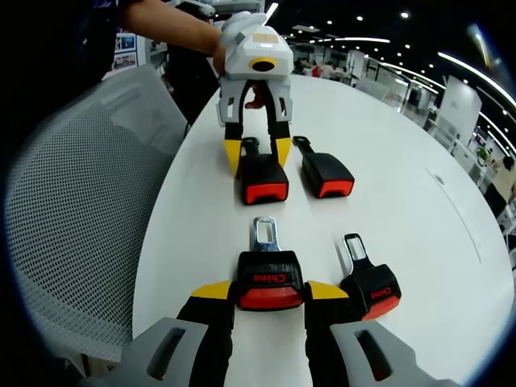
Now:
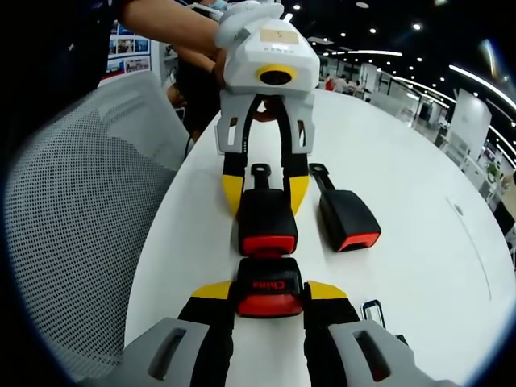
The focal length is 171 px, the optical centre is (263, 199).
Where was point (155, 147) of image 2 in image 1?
[157, 129]
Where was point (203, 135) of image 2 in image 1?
[201, 116]
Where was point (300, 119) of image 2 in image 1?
[281, 97]
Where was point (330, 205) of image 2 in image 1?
[310, 163]
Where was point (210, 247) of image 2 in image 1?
[213, 200]
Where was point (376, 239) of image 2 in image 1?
[351, 187]
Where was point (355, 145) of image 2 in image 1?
[335, 122]
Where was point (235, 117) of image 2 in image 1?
[232, 97]
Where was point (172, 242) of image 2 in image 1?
[181, 199]
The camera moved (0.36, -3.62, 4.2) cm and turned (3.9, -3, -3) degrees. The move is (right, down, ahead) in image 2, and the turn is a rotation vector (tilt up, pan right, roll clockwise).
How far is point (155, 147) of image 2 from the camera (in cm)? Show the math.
Same point in image 1: (157, 129)
Lens distortion: too large to triangulate
Depth: about 24.6 cm
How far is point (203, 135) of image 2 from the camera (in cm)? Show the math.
Same point in image 1: (201, 116)
Lens distortion: too large to triangulate
Depth: about 35.0 cm
